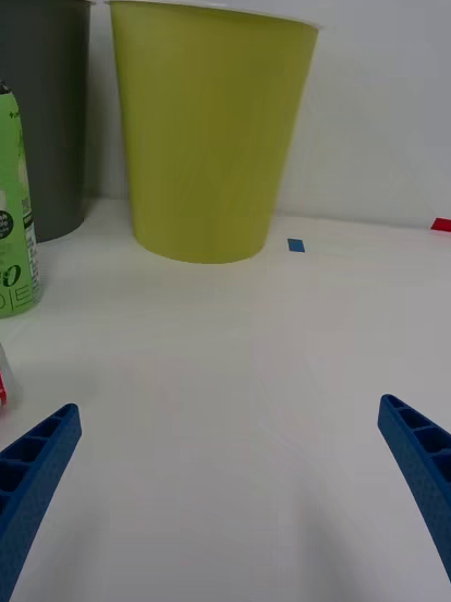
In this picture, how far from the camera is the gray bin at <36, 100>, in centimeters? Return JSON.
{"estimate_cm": 37.4}
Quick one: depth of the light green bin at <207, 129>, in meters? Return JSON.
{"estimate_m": 0.370}
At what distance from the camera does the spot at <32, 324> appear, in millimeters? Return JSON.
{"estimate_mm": 331}
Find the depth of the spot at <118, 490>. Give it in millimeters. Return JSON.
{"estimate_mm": 221}
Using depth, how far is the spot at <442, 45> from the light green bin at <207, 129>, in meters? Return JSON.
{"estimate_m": 0.337}
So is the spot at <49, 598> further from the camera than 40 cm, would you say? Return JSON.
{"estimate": false}
